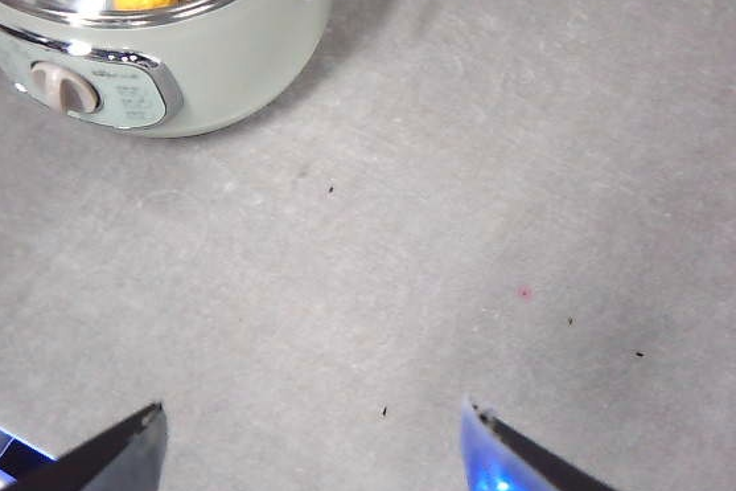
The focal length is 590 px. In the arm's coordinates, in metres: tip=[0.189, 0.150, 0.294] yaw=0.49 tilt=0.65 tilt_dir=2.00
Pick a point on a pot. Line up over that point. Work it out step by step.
Pot: at (220, 69)
Where the gripper would land: (298, 466)
Error right in the image ≈ -0.056 m
Error up in the image ≈ 0.229 m
Image right, in the arm's axes = (cos(yaw), sin(yaw)) = (cos(0.49), sin(0.49)) = (0.882, 0.471)
Image up, in the arm's axes = (-sin(yaw), cos(yaw)) = (-0.471, 0.882)
Move = error right · image right + error up · image up = -0.056 · (0.882, 0.471) + 0.229 · (-0.471, 0.882) = (-0.157, 0.176) m
Target = tip + move = (0.189, 0.150) + (-0.157, 0.176) = (0.032, 0.326) m
Length of the move = √((-0.157)² + 0.176²) = 0.236 m
Lined up already (within 0.02 m)? 0.236 ≥ 0.02, so no
